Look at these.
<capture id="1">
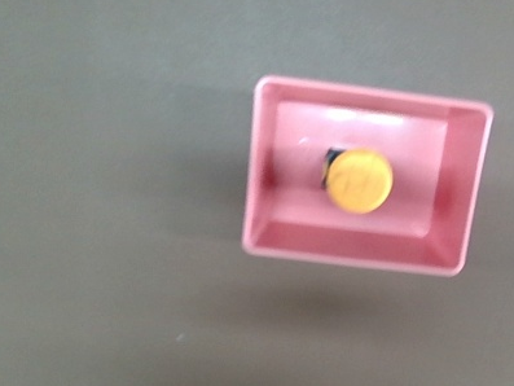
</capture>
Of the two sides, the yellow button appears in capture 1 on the right.
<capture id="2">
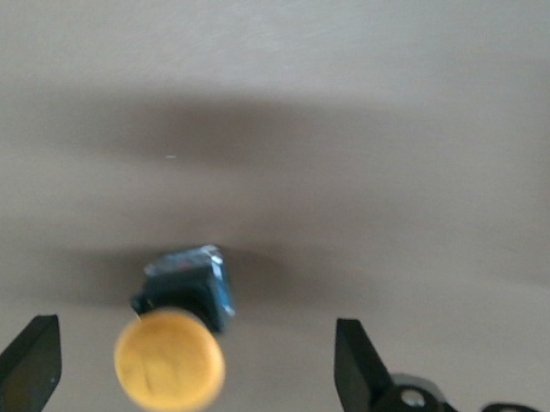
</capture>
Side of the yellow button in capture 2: left.
